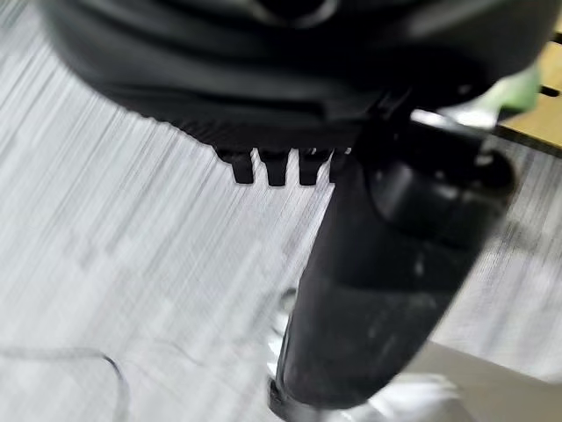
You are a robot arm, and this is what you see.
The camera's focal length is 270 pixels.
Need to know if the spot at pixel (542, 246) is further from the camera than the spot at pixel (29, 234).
no
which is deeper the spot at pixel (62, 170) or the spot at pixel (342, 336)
the spot at pixel (62, 170)
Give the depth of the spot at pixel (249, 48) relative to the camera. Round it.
~4 centimeters
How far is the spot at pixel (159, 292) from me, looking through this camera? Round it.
~65 centimeters
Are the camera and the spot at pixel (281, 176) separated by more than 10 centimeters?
yes
